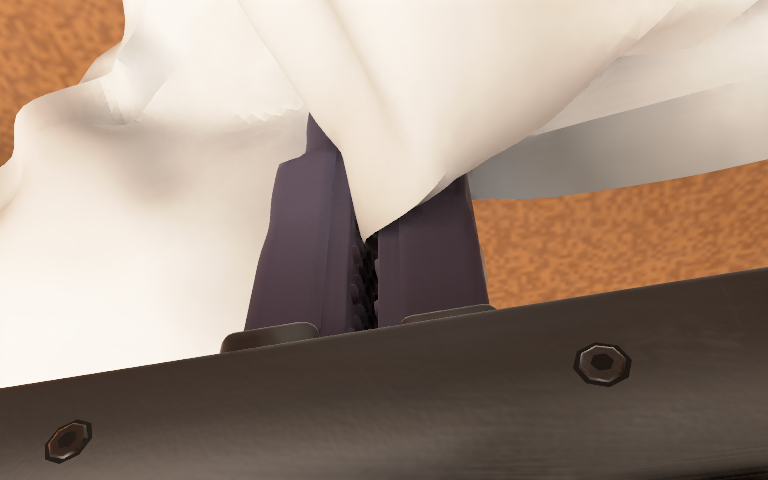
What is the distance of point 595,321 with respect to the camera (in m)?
0.06

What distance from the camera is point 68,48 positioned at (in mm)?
446

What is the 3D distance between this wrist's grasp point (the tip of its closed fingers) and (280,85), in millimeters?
27

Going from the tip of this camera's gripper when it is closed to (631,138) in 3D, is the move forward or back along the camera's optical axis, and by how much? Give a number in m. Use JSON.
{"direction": "back", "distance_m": 0.024}

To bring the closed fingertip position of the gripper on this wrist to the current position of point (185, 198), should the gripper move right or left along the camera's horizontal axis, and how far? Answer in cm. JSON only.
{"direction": "left", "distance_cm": 4.3}

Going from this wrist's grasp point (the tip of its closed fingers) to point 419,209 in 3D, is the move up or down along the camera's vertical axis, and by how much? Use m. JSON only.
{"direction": "down", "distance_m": 0.023}

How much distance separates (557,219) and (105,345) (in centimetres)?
43.1

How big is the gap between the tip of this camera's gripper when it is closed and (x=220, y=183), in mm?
39

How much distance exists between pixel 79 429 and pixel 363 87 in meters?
0.06

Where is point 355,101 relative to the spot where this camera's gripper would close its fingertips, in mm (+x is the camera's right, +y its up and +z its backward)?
(-3, -8, 51)

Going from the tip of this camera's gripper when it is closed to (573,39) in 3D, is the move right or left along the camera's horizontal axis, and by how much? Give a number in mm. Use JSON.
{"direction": "right", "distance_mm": 23}

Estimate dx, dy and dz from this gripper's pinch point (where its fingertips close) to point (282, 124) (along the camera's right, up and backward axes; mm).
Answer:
(-23, -1, -12)

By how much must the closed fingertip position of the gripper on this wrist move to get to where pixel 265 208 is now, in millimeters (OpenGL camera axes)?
(-25, -21, -1)

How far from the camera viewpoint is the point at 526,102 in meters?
0.08

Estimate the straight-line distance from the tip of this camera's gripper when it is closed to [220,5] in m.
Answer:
0.05

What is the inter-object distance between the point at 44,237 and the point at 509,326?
128mm

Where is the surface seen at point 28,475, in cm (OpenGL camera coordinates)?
(-3.3, -2.2, -6.4)

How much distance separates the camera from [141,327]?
154 millimetres

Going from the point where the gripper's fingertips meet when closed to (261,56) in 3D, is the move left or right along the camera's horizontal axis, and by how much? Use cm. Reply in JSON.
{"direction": "left", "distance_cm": 2.7}

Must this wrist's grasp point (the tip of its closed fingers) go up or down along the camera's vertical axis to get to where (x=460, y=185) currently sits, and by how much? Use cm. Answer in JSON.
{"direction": "down", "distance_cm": 1.9}
